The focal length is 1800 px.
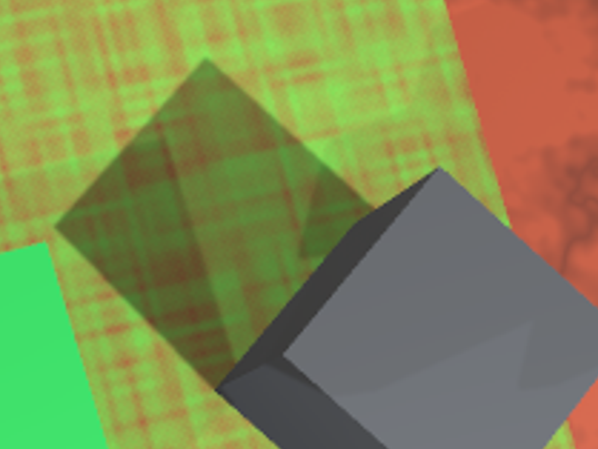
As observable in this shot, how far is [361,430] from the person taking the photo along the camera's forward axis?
229 mm

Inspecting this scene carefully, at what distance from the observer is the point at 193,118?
26.6 centimetres

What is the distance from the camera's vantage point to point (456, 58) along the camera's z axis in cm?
28.1

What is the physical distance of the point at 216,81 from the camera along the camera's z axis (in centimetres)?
26.8
